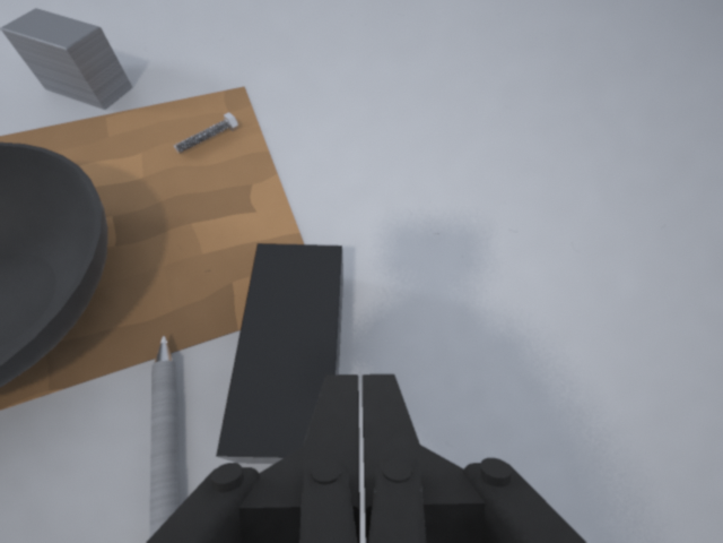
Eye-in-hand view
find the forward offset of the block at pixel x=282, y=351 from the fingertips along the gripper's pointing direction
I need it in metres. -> Still 0.087 metres.
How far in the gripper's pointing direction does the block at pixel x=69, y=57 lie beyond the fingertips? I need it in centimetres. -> I'd say 23.5 centimetres.
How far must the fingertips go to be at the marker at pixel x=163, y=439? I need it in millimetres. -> 143 millimetres.
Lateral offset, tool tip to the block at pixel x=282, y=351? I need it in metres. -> My estimate is 0.037 metres to the left.
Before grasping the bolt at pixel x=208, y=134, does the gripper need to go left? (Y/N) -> Y
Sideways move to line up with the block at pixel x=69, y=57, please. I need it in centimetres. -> Roughly 22.4 centimetres to the left.
